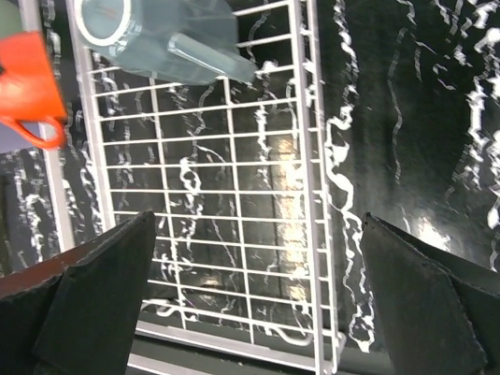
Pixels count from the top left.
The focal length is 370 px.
Input: Please report the distance between the fingertips and the handle located at x=57, y=139. Use centimetres.
Output: 18 cm
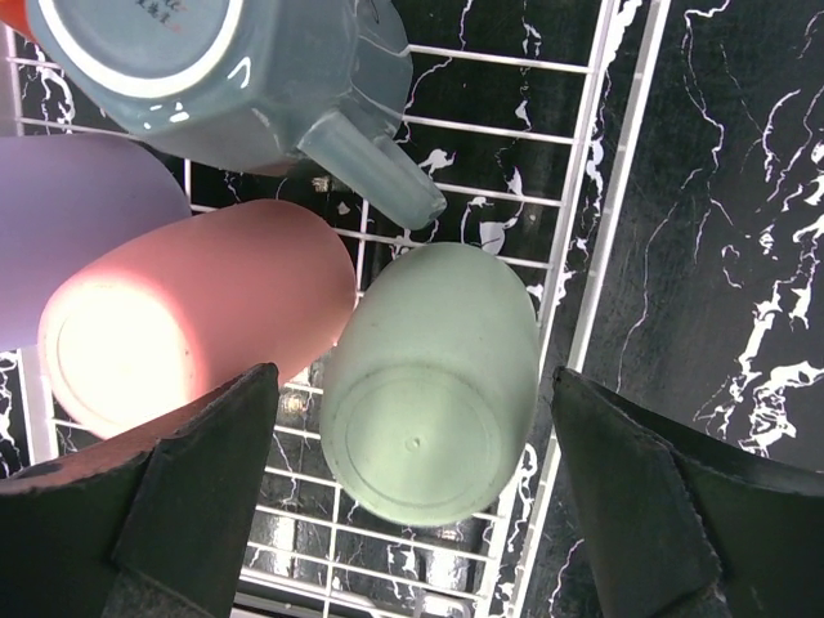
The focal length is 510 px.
Input: Please report the distance between the fingertips and the pink cup located at x=227, y=290. Use centimetres.
Output: 6 cm
